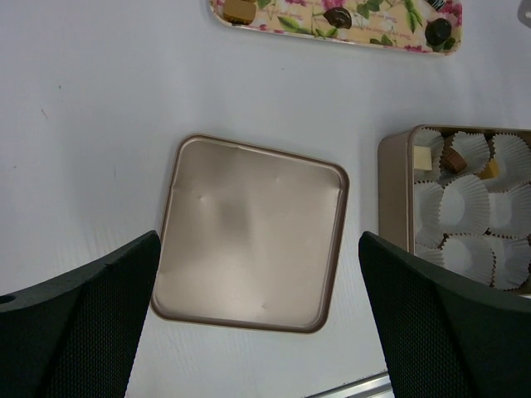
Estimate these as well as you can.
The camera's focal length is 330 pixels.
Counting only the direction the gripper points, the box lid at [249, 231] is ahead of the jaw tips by 11.2 centimetres.
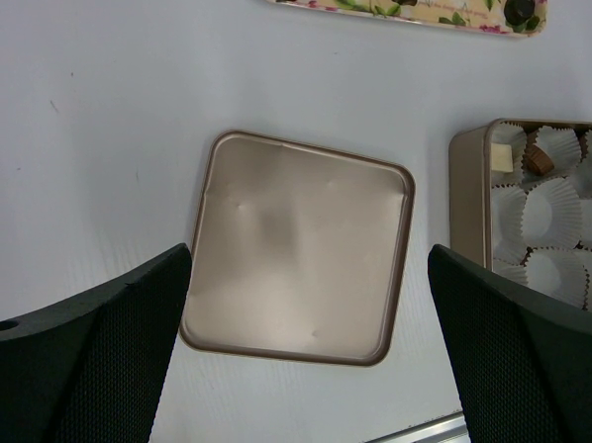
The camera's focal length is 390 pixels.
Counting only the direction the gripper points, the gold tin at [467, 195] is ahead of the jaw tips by 14.9 centimetres.
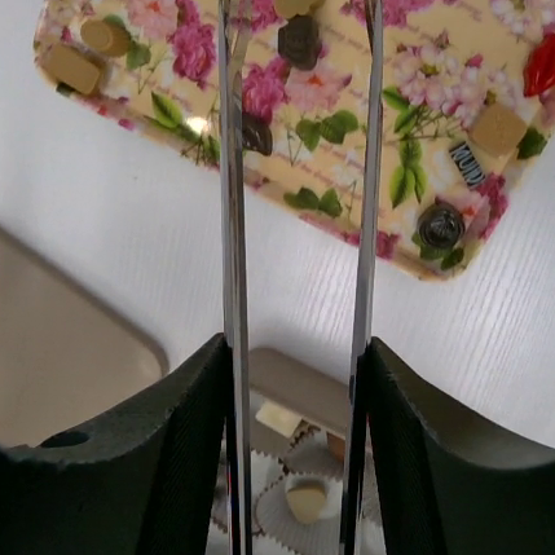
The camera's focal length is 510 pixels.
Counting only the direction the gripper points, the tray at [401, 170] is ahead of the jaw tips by 16.4 centimetres.
